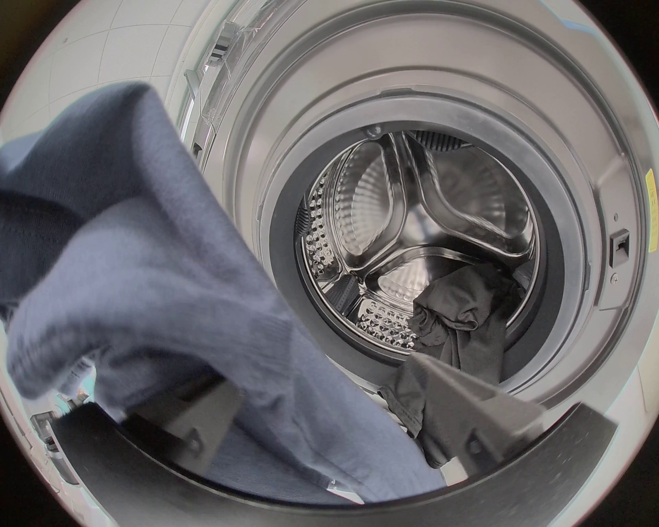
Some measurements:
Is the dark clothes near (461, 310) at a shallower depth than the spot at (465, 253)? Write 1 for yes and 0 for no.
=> 1
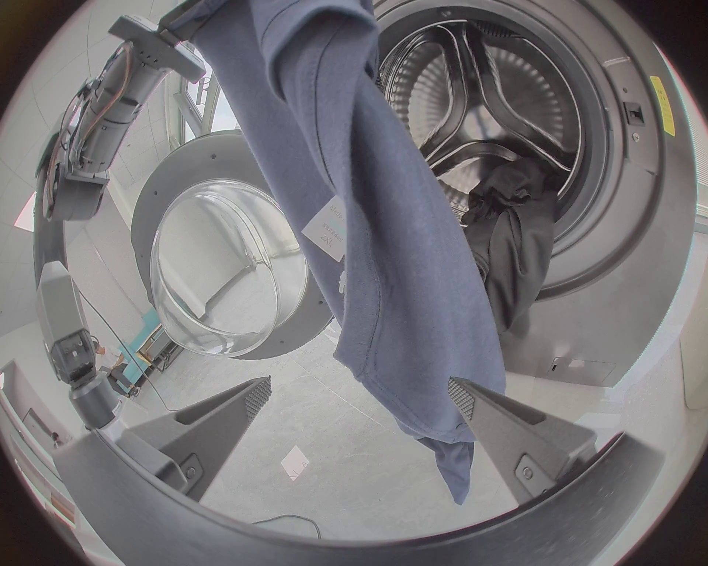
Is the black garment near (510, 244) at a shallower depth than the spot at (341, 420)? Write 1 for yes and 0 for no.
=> 1
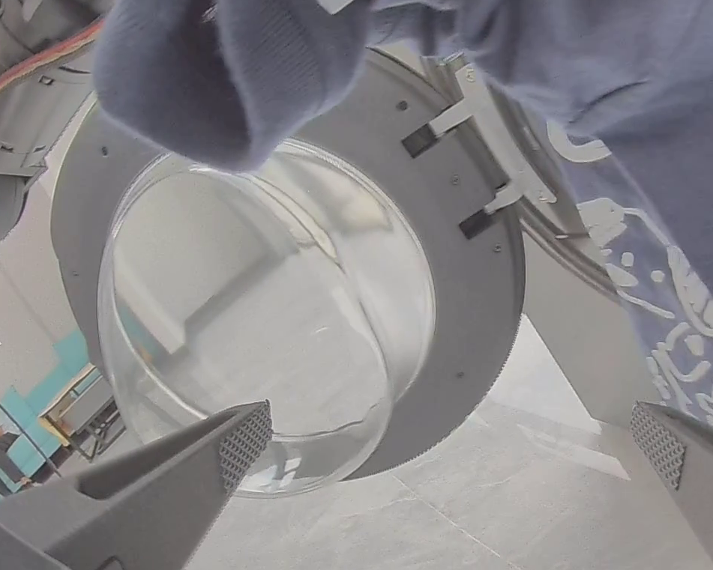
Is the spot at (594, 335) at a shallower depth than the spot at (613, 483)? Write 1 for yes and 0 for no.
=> 1
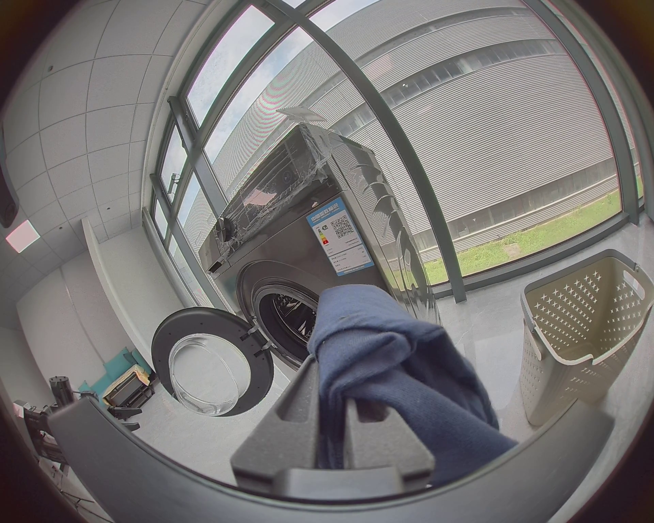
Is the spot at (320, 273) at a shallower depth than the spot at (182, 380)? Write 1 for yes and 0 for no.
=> 1
